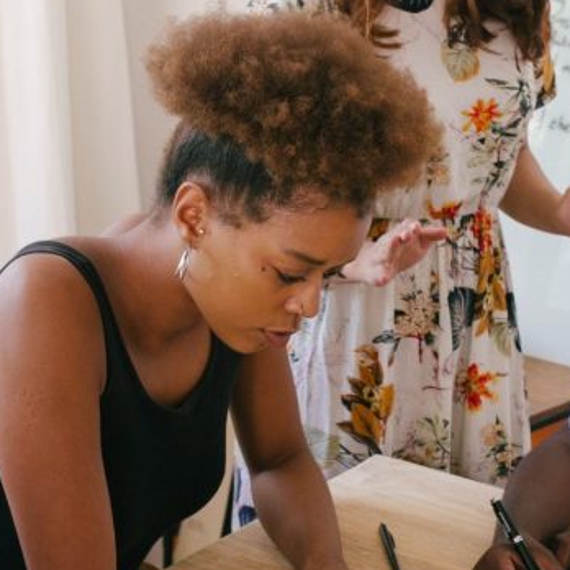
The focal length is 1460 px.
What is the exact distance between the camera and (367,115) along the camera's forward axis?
144 centimetres

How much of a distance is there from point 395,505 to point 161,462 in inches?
12.6

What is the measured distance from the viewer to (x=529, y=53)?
7.14ft

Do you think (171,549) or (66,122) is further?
(66,122)

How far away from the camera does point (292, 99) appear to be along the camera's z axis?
4.68ft

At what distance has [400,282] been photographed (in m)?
2.15

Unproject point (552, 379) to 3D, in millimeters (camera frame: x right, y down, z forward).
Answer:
(518, 182, 2819)

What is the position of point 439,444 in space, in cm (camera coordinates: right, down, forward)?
(24, 24, 222)

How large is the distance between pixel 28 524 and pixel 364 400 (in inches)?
34.3

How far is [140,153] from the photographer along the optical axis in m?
3.57

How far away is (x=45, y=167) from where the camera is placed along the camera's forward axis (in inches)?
122

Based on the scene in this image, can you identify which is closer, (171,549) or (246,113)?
(246,113)

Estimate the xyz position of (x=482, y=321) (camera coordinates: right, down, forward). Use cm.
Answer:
(30, 6, 222)

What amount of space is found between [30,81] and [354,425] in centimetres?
129

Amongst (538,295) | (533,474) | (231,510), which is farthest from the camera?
(538,295)

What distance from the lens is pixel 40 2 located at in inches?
120

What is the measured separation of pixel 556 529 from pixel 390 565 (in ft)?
0.69

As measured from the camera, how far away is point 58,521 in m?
1.35

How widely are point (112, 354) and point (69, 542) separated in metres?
0.21

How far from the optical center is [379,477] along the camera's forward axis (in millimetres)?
1834

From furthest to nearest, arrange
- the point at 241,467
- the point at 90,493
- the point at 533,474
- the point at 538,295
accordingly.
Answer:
the point at 538,295 > the point at 241,467 > the point at 533,474 > the point at 90,493

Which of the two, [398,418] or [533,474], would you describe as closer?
[533,474]

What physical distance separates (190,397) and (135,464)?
3.8 inches
